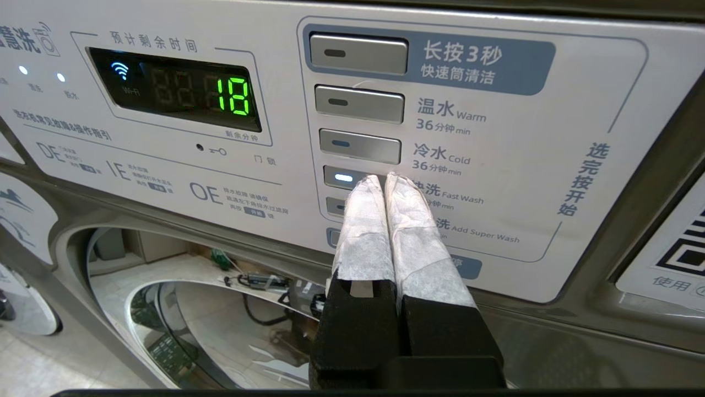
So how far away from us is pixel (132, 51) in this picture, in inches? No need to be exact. 5 inches
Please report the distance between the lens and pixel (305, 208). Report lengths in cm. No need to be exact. 15 centimeters
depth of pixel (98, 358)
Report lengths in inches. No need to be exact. 28 inches
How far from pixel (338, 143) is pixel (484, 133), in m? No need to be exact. 0.05 meters
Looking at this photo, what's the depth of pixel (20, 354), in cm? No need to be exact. 94 centimeters
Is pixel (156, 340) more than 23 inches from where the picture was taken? no
